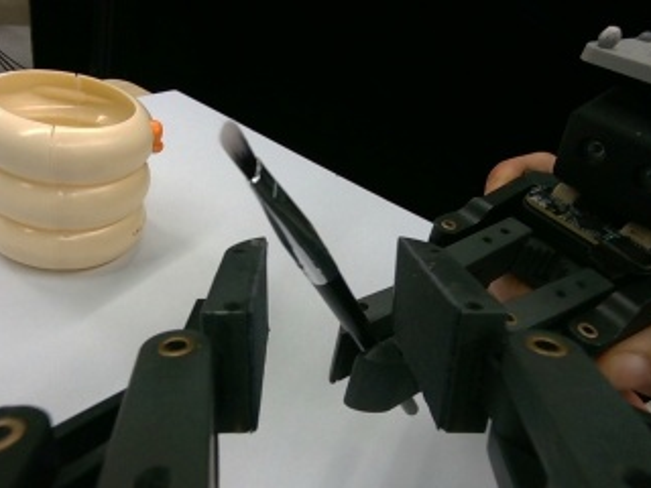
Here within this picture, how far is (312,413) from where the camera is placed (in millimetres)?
257

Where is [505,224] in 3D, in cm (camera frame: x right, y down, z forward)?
(6.8, -0.7, 17.1)

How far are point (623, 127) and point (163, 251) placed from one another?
0.28 metres

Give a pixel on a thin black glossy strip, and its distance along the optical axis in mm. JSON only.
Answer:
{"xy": [293, 230], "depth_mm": 82}

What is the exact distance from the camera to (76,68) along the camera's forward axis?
4.339 feet

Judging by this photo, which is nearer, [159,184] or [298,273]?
[298,273]

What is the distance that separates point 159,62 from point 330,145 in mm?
581

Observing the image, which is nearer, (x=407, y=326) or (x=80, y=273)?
(x=407, y=326)

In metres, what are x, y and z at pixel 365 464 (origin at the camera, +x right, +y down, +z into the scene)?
(0.021, 0.121, 0.243)

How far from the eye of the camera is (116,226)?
10.92 inches

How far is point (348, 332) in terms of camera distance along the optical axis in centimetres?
11.4

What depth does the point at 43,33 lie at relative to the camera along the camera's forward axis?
128.7 cm

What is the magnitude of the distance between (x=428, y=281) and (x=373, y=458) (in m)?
0.20

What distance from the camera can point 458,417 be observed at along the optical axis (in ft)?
0.27

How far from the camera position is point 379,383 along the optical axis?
117 millimetres

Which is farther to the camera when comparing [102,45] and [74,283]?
[102,45]

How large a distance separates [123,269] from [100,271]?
0.01 metres

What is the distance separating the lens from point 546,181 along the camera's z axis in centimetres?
18.9
